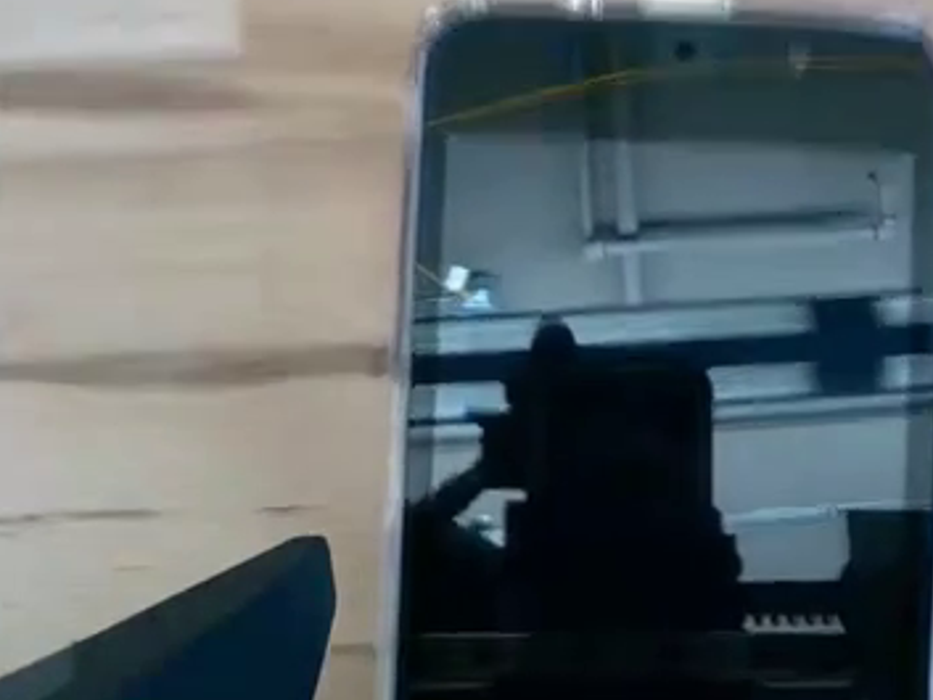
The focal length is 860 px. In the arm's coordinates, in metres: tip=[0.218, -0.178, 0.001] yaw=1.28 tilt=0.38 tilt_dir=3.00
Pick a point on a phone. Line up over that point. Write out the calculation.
Phone: at (670, 434)
Where the gripper would land: (661, 565)
Error right in the picture ~ 0.001 m
Error up in the picture ~ 0.018 m
Picture right, in the arm's axes = (cos(yaw), sin(yaw)) = (cos(1.28), sin(1.28)) = (0.287, 0.958)
Picture up, in the arm's axes = (-sin(yaw), cos(yaw)) = (-0.958, 0.287)
Move = error right * picture right + error up * picture up = 0.001 * (0.287, 0.958) + 0.018 * (-0.958, 0.287) = (-0.017, 0.006) m
New position = tip + move = (0.218, -0.178) + (-0.017, 0.006) = (0.201, -0.172) m
Length of the move = sqrt((-0.017)**2 + 0.006**2) = 0.018 m
Lined up before moving (within 0.02 m)? 0.018 < 0.02, so yes
